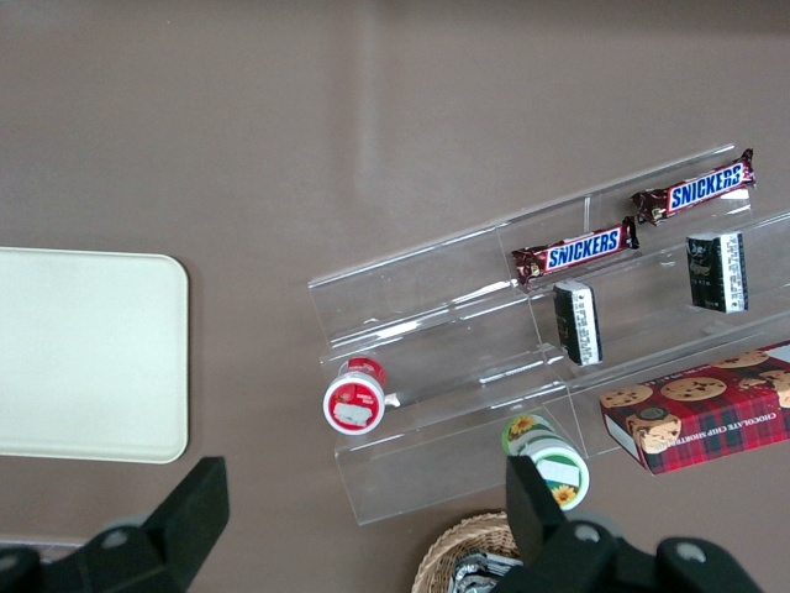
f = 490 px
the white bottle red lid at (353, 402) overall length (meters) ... 0.072
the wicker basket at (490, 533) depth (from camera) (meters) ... 0.604
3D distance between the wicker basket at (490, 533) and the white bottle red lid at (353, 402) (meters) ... 0.303
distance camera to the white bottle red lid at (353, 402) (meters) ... 0.432
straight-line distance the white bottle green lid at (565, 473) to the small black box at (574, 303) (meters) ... 0.157
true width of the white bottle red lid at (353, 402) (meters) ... 0.051
